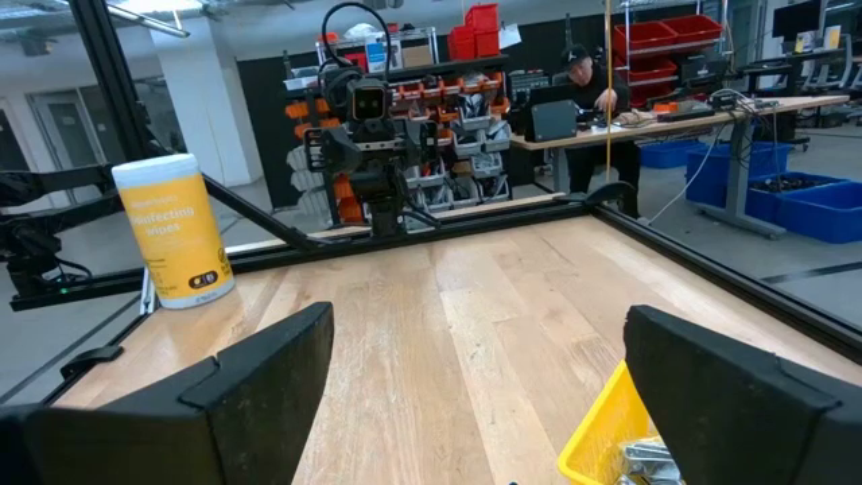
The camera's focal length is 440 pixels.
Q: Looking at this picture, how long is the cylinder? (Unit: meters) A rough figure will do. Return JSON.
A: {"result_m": 0.21}
